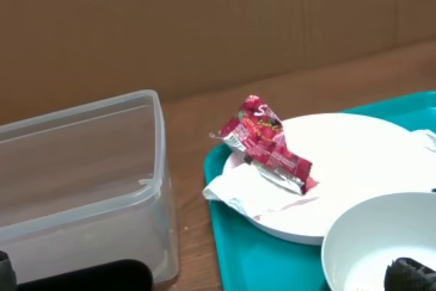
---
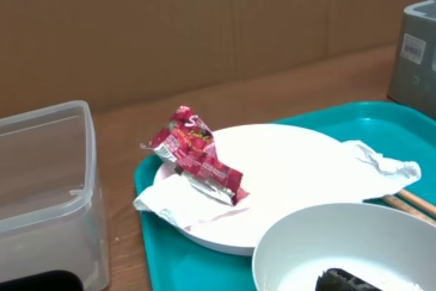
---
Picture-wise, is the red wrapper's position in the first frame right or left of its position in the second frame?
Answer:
right
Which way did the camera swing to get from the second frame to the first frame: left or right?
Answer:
left
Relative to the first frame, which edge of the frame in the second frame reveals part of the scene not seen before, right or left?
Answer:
right
